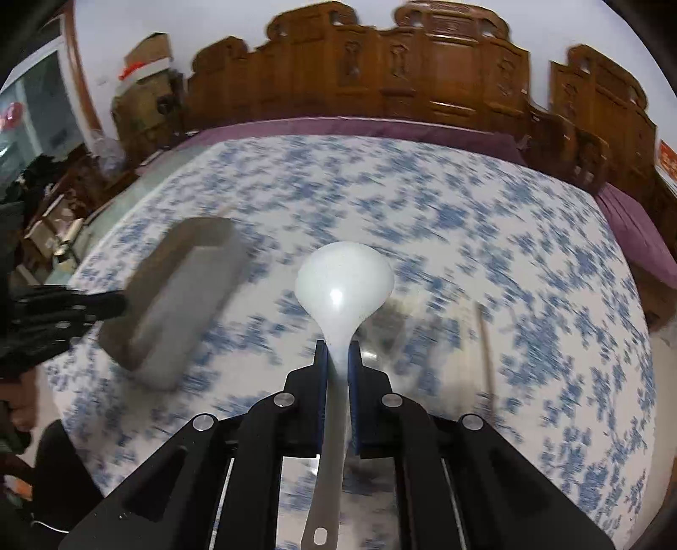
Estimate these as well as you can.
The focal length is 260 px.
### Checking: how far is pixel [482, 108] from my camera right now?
79 cm

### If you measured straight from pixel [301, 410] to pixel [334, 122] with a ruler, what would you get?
120 cm

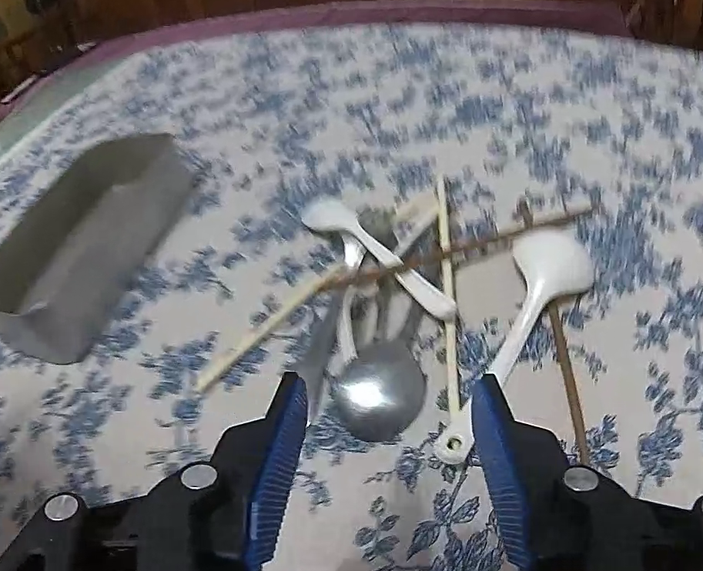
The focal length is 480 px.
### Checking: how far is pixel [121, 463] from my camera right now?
23 cm

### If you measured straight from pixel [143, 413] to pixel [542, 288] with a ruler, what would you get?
24 cm

